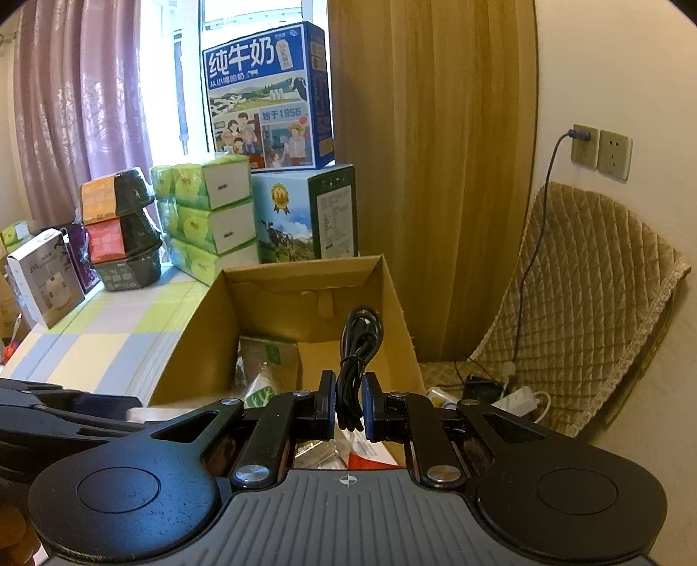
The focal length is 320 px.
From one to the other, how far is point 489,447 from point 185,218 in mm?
647

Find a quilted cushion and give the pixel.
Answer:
[583, 304]

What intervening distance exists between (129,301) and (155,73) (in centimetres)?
138.5

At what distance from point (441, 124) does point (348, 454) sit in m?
0.67

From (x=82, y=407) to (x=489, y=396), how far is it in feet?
2.53

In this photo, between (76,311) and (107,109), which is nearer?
(76,311)

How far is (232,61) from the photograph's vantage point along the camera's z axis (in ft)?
1.51

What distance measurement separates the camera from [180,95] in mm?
1381

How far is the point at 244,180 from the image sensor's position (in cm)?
53.4

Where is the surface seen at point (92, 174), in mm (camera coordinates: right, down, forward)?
(-1323, -663, 1230)

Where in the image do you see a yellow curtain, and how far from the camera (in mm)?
[431, 165], 678 mm

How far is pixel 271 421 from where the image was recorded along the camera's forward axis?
0.08m

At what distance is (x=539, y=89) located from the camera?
57.2 cm

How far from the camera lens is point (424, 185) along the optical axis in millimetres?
702

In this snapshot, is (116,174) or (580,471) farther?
(116,174)

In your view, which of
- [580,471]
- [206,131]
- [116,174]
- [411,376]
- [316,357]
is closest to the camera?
[580,471]

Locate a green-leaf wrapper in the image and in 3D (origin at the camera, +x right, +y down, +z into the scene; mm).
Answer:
(258, 394), at (-93, 98, 331)

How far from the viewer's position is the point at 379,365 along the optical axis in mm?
432

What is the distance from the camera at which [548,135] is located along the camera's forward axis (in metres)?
0.60

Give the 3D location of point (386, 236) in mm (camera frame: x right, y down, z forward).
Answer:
(95, -155, 762)
